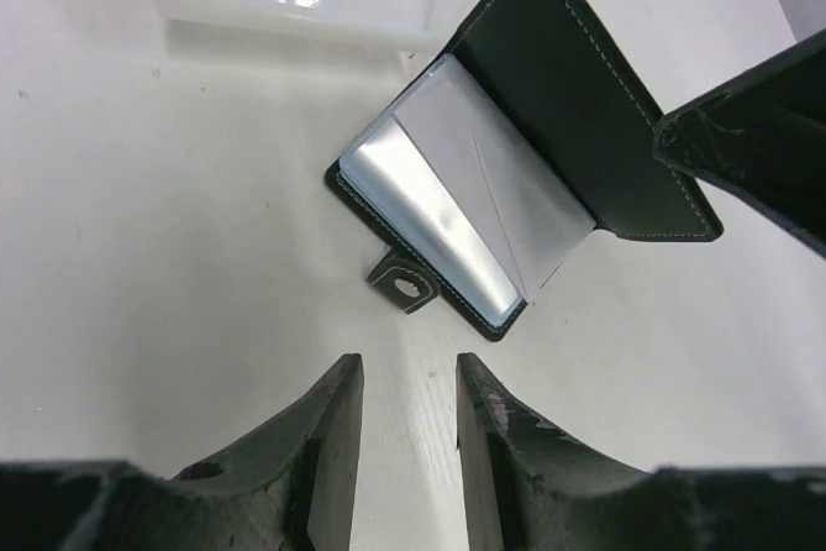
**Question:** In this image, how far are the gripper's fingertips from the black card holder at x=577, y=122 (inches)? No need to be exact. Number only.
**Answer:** 4

